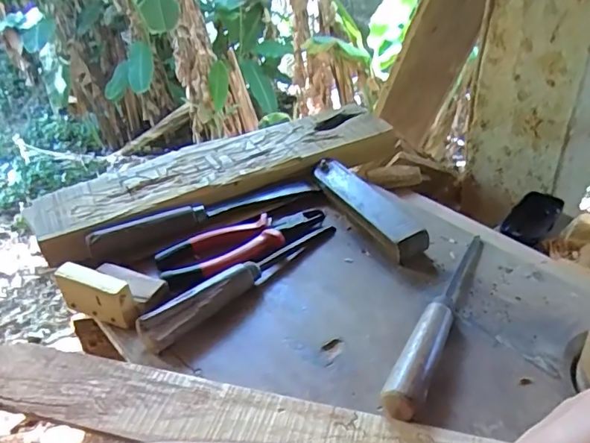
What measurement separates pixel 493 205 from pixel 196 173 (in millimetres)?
487

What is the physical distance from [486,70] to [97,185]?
55.4 centimetres

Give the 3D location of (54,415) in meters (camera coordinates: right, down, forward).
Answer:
(-0.187, 0.151, 0.407)

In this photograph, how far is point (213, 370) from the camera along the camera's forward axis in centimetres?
44.1

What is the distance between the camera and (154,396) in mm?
413

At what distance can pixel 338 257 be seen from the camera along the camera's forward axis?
0.54 meters

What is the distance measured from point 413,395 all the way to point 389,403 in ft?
0.06

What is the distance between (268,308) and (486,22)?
51.6 centimetres

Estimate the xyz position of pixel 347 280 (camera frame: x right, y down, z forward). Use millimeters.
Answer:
(52, 57, 514)

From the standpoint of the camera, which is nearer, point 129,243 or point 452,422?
point 452,422

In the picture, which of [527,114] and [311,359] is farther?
[527,114]

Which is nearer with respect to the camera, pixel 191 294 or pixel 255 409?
pixel 255 409

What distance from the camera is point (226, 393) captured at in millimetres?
408

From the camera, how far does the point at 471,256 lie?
1.720 ft

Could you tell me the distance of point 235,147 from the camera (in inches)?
27.03

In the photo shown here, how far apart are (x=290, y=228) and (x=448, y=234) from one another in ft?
0.56

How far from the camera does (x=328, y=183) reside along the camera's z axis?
0.63 meters

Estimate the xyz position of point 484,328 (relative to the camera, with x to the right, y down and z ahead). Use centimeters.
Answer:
(16.4, 9.2, 45.2)

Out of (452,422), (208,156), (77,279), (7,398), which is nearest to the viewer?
(452,422)

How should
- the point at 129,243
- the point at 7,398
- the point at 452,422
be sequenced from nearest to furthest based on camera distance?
the point at 452,422 < the point at 7,398 < the point at 129,243

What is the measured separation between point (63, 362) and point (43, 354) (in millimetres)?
24

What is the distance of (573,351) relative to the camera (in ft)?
1.38

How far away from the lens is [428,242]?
0.53 meters
